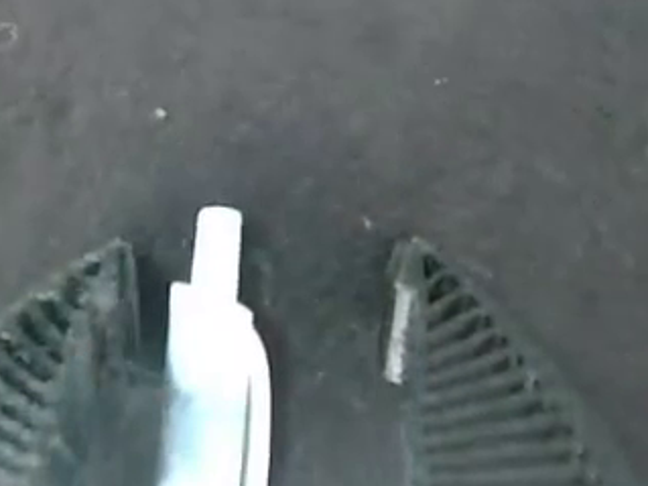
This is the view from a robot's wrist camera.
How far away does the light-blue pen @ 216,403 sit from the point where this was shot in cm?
12.2
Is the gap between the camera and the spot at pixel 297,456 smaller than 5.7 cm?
No
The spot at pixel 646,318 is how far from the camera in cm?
12.8
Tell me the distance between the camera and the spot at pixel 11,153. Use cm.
11.6
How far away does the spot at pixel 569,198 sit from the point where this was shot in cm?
12.4
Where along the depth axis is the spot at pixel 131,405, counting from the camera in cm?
12.2
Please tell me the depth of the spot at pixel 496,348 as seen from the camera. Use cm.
10.8
